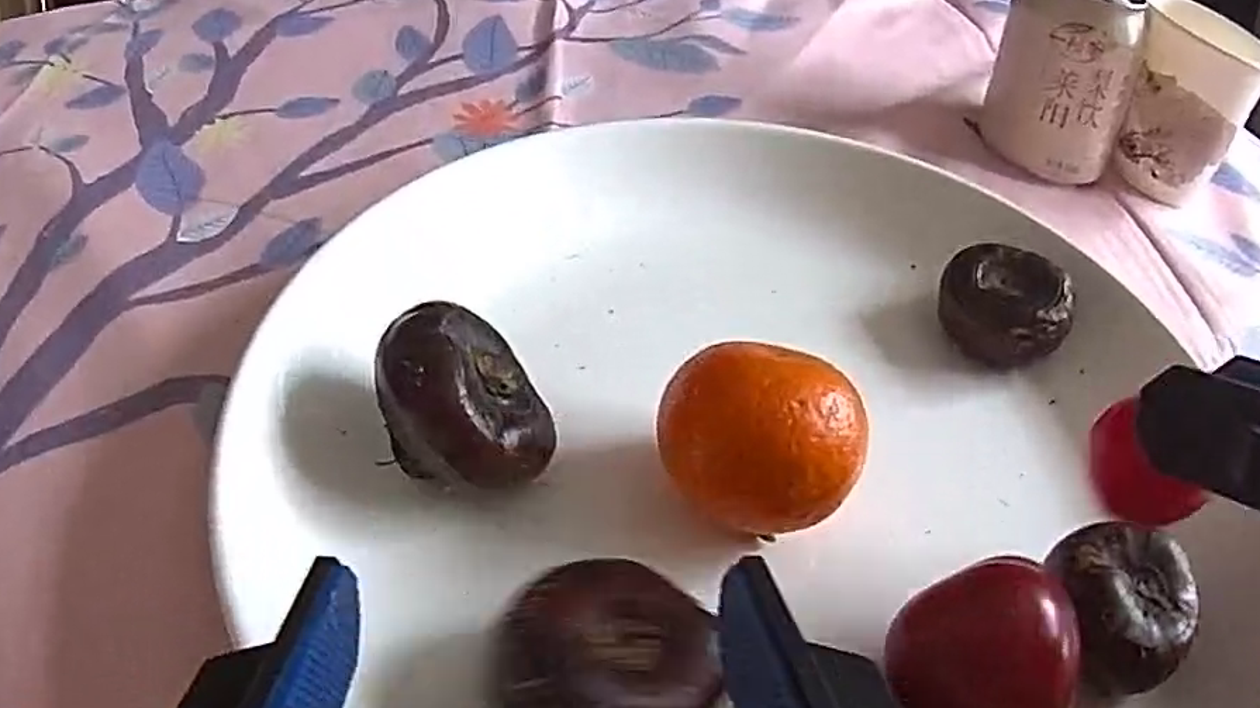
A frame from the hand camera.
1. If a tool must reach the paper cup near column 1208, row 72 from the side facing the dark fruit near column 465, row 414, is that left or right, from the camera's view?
left
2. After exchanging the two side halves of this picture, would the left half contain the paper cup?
yes
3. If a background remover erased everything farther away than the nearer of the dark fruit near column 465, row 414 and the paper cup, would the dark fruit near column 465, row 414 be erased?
no
